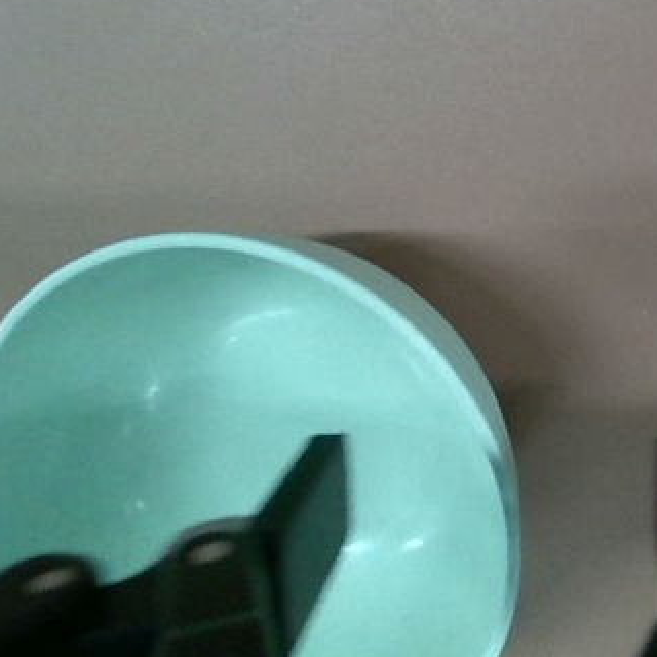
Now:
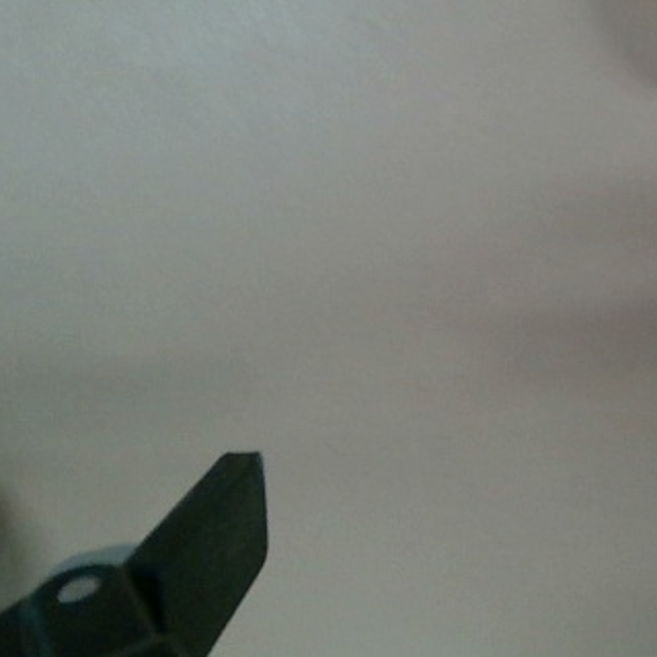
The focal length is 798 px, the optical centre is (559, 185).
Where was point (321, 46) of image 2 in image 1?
out of view
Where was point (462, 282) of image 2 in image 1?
[242, 84]
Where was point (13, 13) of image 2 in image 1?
out of view
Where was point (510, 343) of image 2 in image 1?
[332, 219]
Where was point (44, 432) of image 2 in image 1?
out of view
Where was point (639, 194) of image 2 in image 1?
out of view
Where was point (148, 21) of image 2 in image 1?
out of view
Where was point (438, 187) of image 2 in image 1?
out of view
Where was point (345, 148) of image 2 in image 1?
out of view
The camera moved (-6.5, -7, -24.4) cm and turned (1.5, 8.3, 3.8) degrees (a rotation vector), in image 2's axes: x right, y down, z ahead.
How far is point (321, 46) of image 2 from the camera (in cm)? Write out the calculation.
Same point in image 1: out of view, so can't triangulate
Depth ≈ 42.8 cm
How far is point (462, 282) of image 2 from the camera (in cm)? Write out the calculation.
Same point in image 1: (242, 84)
Lens distortion: small
With the camera's turn undone = (242, 84) rotated by (-1.5, -8.3, -3.8) degrees = (94, 125)
Parallax in x = 94 - 462 = -368 px
Pixels from centre = 94 - 559 = -465 px
Depth = (focal length * move right - pixels from centre * move ahead) / parallax = (798 * (-6.5) - (-465) * (-24.4)) / (-368) = (-5187 - 11346) / (-368) = -16533 / (-368) = 44.9 cm
